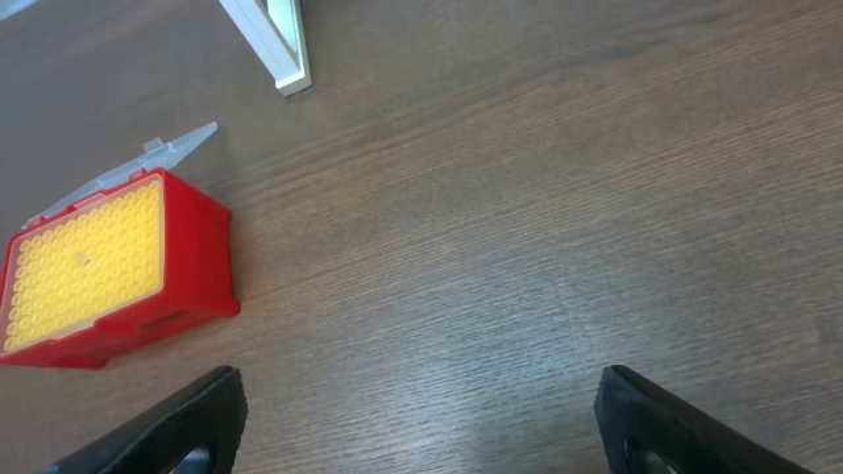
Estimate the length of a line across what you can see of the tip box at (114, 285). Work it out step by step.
Physical span ~ 9.9 cm
Opposite edges: (81, 201), (138, 347)
Span in pixels = sqrt((138 - 81)**2 + (347 - 201)**2) = 157 px
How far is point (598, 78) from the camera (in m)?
0.26
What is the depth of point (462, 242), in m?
0.25
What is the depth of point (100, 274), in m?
0.25
